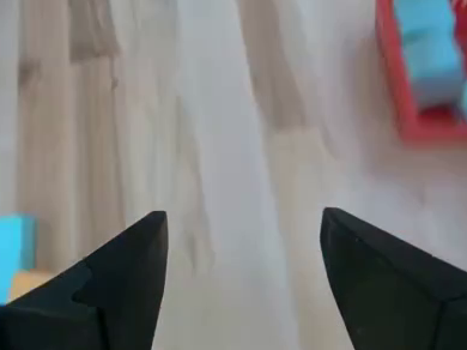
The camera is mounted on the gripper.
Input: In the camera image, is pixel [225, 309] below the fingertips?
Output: yes
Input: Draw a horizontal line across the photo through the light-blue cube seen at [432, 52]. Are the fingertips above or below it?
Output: below
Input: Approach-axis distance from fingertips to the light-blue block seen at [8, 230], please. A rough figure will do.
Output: 0.12 metres
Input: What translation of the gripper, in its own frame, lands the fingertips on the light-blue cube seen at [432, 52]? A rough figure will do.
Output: right: 0.11 metres; up: 0.04 metres; forward: 0.12 metres
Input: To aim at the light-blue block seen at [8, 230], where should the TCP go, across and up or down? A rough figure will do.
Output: left: 0.14 metres; down: 0.07 metres
